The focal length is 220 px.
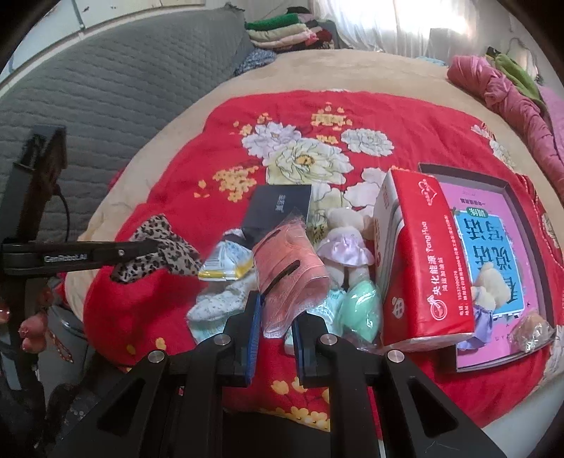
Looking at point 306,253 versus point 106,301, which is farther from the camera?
point 106,301

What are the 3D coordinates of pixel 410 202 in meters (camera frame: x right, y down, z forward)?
(0.127, -0.037, 0.179)

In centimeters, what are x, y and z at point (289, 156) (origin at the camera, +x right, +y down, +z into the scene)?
(2.2, -15.9, 39.2)

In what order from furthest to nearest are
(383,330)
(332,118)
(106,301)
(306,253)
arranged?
(332,118), (106,301), (383,330), (306,253)

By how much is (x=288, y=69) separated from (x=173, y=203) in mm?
952

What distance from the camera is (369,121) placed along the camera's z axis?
1.369 ft

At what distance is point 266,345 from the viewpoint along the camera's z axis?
0.206 m

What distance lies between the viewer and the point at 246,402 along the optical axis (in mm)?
182

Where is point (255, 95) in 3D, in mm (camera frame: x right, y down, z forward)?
(-70, -465, 581)

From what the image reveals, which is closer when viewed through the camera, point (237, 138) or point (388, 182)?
point (388, 182)

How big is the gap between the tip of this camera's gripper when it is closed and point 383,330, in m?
0.106

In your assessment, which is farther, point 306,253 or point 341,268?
point 341,268

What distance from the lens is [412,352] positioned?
17.0 centimetres

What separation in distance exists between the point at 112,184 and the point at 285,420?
711 mm

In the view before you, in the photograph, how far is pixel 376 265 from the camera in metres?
0.223

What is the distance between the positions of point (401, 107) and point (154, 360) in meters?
0.663

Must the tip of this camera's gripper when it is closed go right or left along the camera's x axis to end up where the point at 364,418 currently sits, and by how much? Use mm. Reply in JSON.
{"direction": "right", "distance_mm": 22}

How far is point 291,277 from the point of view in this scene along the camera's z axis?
0.335ft

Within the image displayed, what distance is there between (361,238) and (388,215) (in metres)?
0.047

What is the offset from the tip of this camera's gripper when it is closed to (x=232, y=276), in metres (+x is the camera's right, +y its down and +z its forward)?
(-0.047, -0.001, 0.085)

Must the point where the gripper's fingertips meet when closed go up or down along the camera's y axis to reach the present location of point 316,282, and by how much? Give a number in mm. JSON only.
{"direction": "up", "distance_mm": 18}

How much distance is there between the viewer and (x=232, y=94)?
0.716m

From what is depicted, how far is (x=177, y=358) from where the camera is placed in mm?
69

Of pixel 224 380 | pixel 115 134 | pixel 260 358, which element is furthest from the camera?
pixel 115 134

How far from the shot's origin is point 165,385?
56 millimetres

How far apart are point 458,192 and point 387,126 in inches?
9.10

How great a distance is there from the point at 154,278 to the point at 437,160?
0.543m
